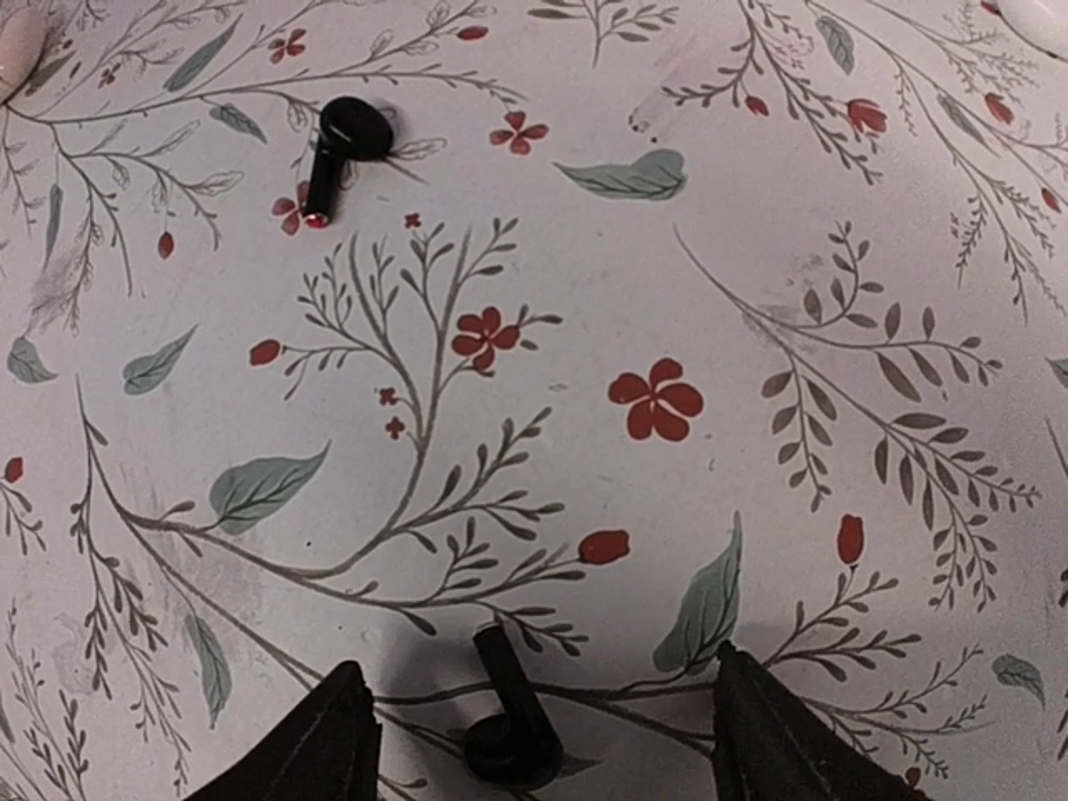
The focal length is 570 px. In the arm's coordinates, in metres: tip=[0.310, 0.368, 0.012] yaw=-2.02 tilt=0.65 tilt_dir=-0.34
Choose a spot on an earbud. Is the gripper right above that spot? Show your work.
Earbud: pixel (513, 751)
Spot straight below the gripper: (543, 688)
Offset right in the image ≈ -0.006 m
Offset up in the image ≈ -0.012 m
Image right, in the arm's axes = (cos(yaw), sin(yaw)) = (cos(-2.02), sin(-2.02)) = (-0.434, -0.901)
Image up, in the arm's axes = (-sin(yaw), cos(yaw)) = (0.901, -0.434)
Move = offset right * image right + offset up * image up = -0.006 * (-0.434, -0.901) + (-0.012) * (0.901, -0.434) = (-0.008, 0.011) m
Goal = tip + move = (0.310, 0.368) + (-0.008, 0.011) = (0.302, 0.379) m
Length of the move = sqrt((-0.008)^2 + 0.011^2) = 0.014 m
Lined up (within 0.02 m)? 0.014 < 0.02, so yes
